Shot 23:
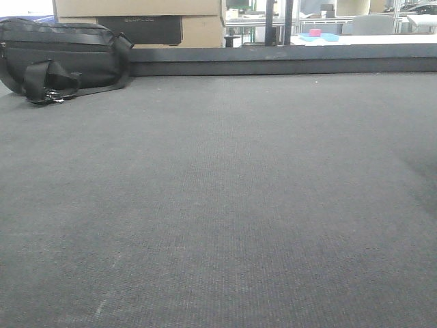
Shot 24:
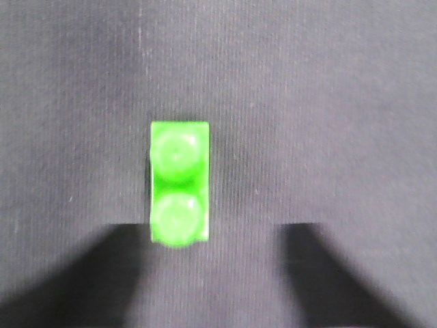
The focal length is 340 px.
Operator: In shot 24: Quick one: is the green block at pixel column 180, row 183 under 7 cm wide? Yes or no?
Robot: Yes.
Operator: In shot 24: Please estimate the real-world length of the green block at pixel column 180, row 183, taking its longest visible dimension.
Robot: 6.4 cm.
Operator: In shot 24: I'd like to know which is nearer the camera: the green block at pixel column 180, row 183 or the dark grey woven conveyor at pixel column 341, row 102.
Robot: The green block.
